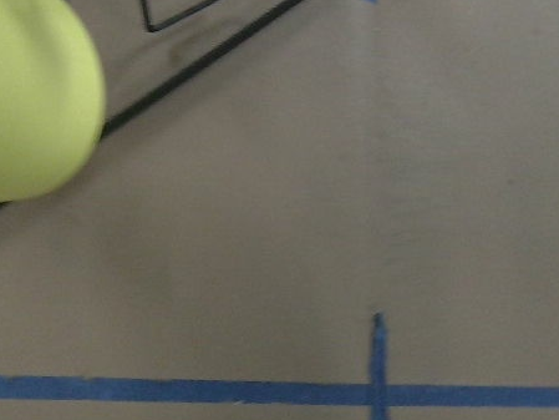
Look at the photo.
Say how far the spot at (412, 327) is from the spot at (484, 165). Give it in inches. about 3.8 inches
Report the depth value at the spot at (484, 165). Give it in inches. about 12.5 inches
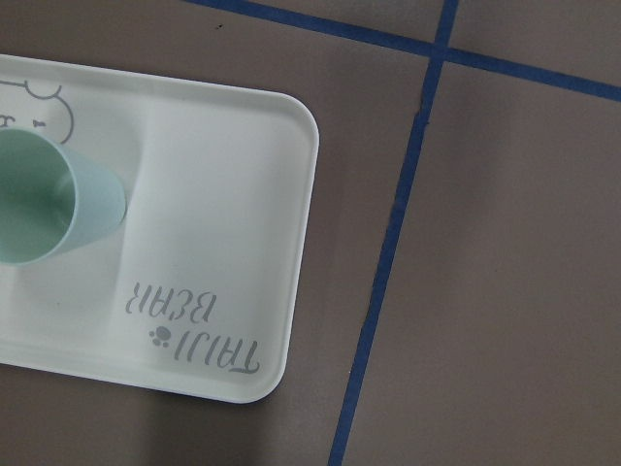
Say how far the spot at (377, 224) is from the spot at (94, 30). Give it in inches. about 9.9 inches
Report the depth value at the spot at (94, 30). Give it in inches. about 13.0 inches
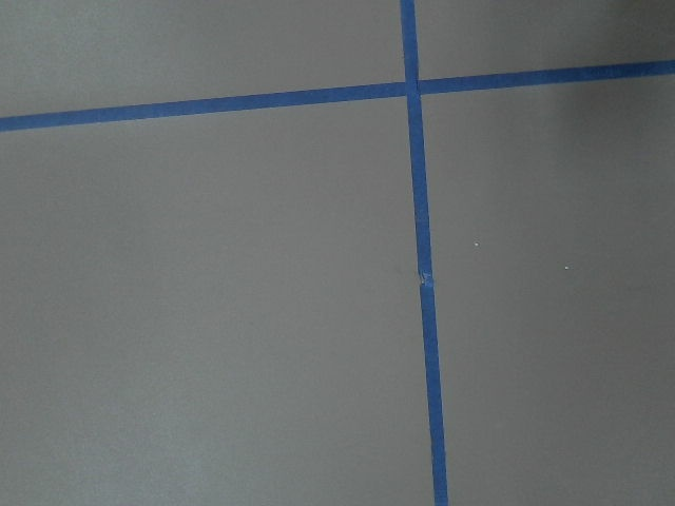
Say how far the spot at (648, 244) is from the spot at (520, 400). Give it in inches. about 5.7 inches
Report the depth value at the spot at (334, 359). Give it in inches. about 14.4 inches
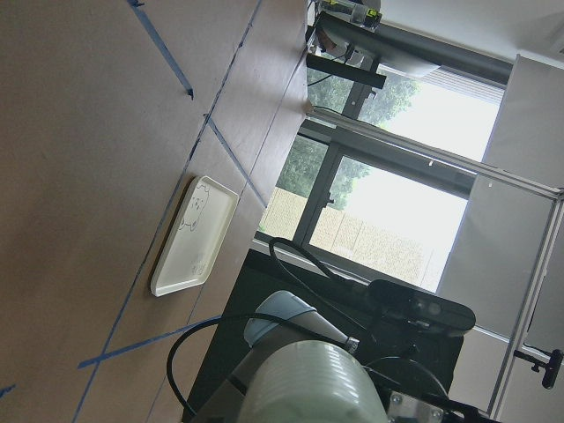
Say how far the spot at (131, 191) is from the spot at (255, 134). Give it in inches. about 19.3 inches
Report the depth value at the spot at (32, 194). Give it in inches. about 14.0 inches
